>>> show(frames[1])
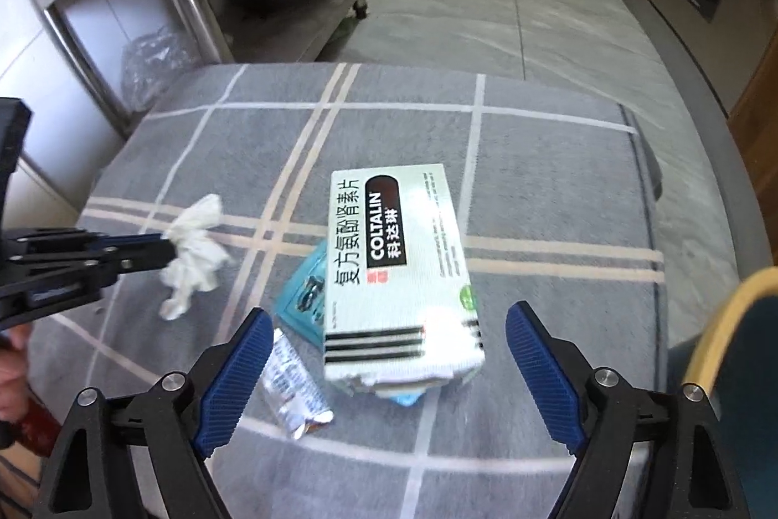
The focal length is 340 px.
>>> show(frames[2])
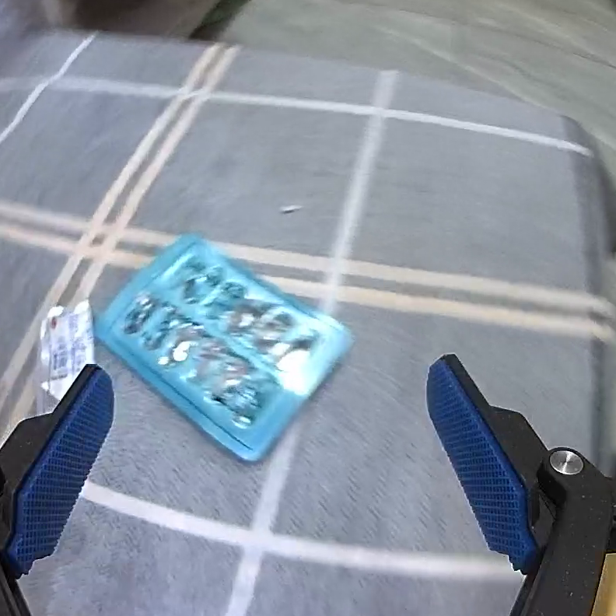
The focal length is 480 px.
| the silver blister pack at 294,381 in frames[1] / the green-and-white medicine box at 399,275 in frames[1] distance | 0.078 m |
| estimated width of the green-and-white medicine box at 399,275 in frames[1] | 0.069 m |
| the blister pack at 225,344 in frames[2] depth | 0.192 m |
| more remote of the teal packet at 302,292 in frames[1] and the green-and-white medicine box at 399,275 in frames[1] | The teal packet |
